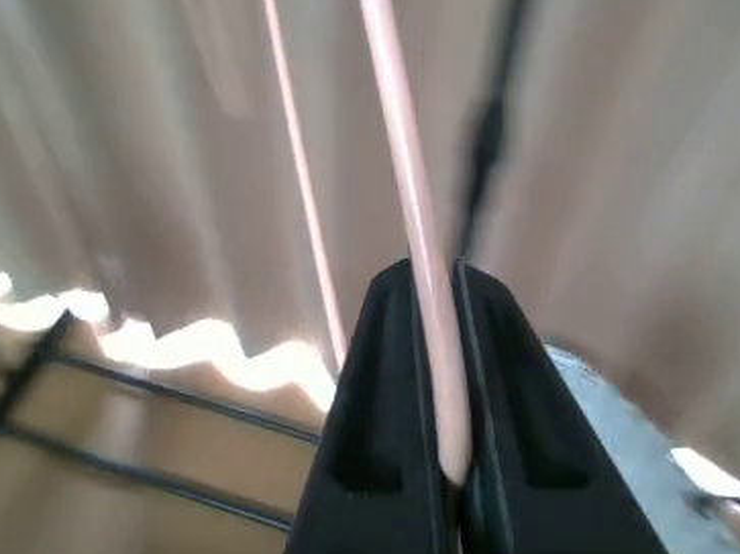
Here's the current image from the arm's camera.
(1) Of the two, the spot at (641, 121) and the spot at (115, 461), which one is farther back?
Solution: the spot at (115, 461)
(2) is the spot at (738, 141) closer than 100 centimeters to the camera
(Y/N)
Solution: Y
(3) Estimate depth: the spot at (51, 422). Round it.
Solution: ~116 centimeters
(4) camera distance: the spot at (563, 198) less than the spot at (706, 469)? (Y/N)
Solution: Y
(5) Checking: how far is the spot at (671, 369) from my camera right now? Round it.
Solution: ~106 centimeters
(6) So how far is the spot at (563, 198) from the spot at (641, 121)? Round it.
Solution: ~14 centimeters
